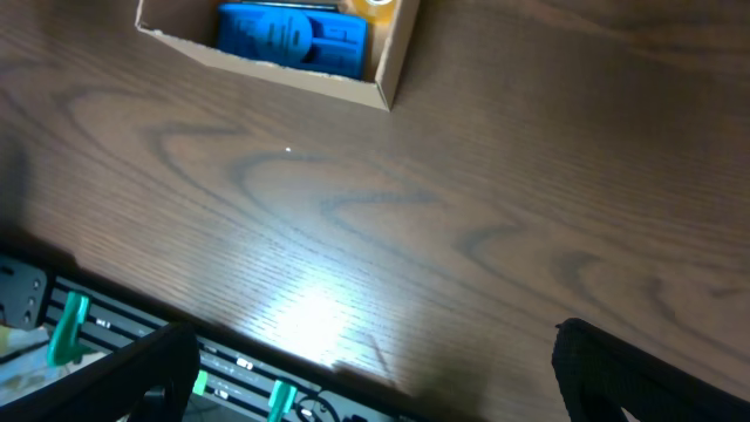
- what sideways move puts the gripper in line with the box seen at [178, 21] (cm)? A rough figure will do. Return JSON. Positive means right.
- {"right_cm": -16}
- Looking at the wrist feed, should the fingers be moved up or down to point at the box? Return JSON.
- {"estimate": "up"}
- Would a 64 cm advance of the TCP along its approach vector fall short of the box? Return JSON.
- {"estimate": false}
